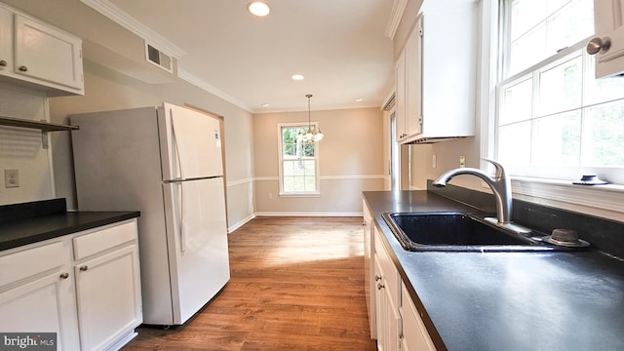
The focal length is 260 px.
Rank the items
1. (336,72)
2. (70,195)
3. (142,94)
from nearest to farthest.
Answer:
(70,195) < (142,94) < (336,72)

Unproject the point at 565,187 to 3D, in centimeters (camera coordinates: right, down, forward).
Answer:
(92, 4, 93)

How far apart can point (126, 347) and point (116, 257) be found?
65 cm

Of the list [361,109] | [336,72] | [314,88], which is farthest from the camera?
[361,109]

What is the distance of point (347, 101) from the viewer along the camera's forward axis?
5391mm

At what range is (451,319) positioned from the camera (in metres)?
0.51

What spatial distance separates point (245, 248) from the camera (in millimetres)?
3803

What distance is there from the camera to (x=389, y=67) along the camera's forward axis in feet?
11.5

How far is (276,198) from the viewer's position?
5992 mm

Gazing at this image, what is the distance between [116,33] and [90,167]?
1.09 metres

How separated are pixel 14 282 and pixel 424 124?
7.46 ft

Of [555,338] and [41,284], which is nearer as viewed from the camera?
[555,338]

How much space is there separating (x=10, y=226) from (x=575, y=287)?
250 cm

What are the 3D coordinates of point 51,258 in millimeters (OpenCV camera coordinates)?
(-1351, 432, 1326)

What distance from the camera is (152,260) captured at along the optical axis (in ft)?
6.36

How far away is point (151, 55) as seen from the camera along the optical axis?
8.03ft

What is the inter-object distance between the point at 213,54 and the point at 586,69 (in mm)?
3056

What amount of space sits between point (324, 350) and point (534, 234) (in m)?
1.41

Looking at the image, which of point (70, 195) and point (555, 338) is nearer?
point (555, 338)

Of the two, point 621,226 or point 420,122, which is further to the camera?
point 420,122

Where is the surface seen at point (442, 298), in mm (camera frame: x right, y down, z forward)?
(297, 281, 583)

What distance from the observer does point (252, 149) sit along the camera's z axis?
589 centimetres

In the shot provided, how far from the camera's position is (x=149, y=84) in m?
2.89
